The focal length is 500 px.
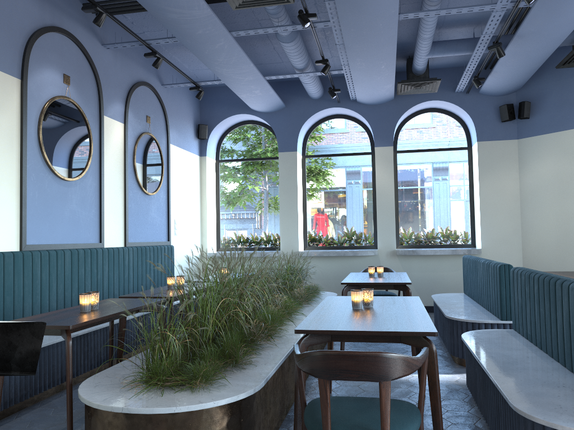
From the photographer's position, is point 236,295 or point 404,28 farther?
point 404,28

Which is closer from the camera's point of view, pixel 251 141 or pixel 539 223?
pixel 539 223

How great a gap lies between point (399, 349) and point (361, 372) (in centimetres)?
370

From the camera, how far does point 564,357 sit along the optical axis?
2.82 meters

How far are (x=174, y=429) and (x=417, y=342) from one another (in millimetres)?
1224

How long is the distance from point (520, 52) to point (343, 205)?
3738mm

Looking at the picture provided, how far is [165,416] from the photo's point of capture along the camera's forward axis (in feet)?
7.35

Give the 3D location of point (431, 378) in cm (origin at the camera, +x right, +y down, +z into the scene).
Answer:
(69, 79, 238)

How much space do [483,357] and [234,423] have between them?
5.39 feet

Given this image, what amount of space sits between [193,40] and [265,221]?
4.16 m

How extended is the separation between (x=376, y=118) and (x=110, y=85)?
13.8ft

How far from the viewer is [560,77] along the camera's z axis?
717cm

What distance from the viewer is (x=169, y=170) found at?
7383 millimetres

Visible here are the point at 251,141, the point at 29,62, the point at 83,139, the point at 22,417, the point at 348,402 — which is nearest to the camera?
the point at 348,402

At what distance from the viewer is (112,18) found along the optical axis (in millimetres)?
5007

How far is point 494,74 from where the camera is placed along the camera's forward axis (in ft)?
22.6

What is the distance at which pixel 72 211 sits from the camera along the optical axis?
5.12 m

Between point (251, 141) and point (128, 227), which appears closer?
point (128, 227)

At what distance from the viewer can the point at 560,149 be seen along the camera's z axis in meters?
7.17

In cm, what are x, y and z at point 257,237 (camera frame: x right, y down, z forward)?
(-54, 40, 898)

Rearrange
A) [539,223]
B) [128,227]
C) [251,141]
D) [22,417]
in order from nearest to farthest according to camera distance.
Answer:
[22,417] → [128,227] → [539,223] → [251,141]

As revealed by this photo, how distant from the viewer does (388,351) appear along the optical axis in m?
5.26

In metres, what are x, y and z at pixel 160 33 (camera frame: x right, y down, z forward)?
(-1.64, -2.35, 6.43)
